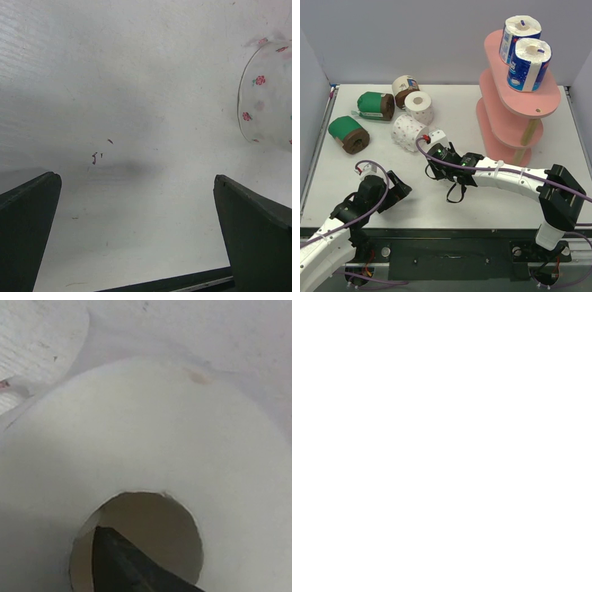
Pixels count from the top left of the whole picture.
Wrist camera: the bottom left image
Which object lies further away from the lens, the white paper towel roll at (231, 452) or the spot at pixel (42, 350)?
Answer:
The spot at pixel (42, 350).
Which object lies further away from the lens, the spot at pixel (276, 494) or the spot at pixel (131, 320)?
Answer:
The spot at pixel (131, 320).
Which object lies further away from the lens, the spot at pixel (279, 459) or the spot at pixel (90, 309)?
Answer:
The spot at pixel (90, 309).
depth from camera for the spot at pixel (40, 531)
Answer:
12.8 cm.
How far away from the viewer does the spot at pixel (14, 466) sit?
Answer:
12.5 cm.
